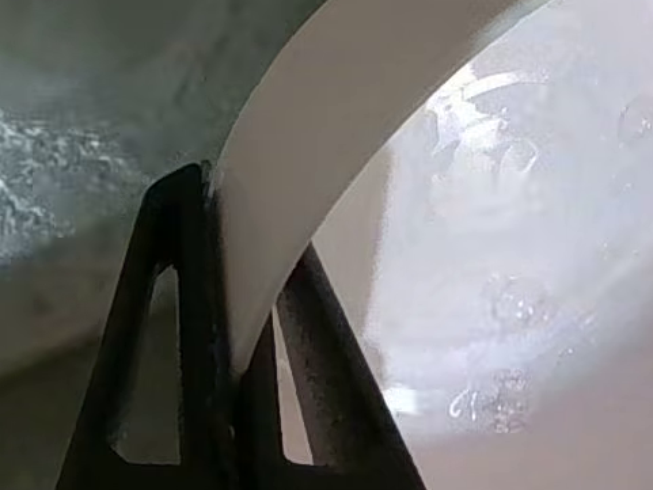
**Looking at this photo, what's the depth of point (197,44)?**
Point (197,44) sits about 474 mm away.

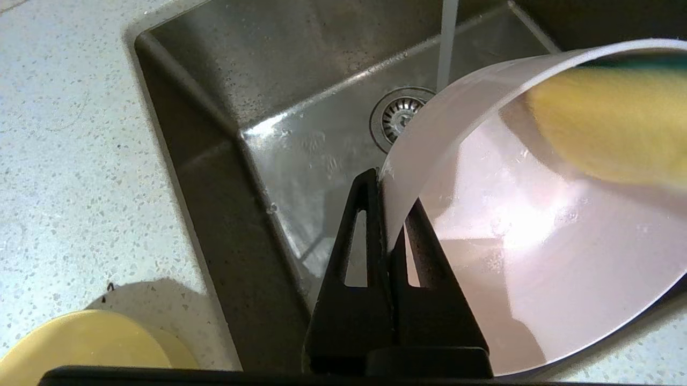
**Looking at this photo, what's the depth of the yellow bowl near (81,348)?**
The yellow bowl near (81,348) sits about 202 mm away.

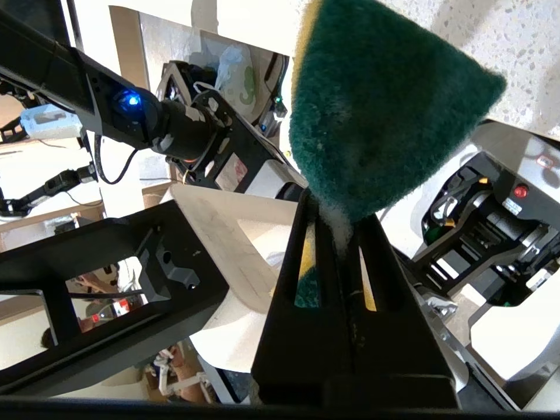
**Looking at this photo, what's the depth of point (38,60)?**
Point (38,60) sits about 420 mm away.

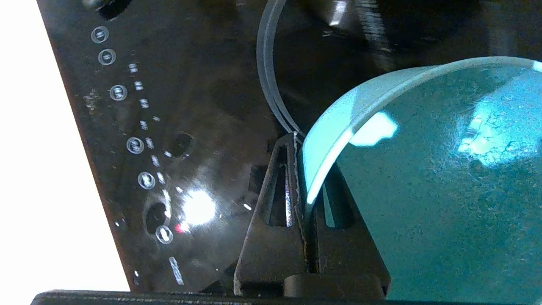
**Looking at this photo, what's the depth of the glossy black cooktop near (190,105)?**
The glossy black cooktop near (190,105) sits about 237 mm away.

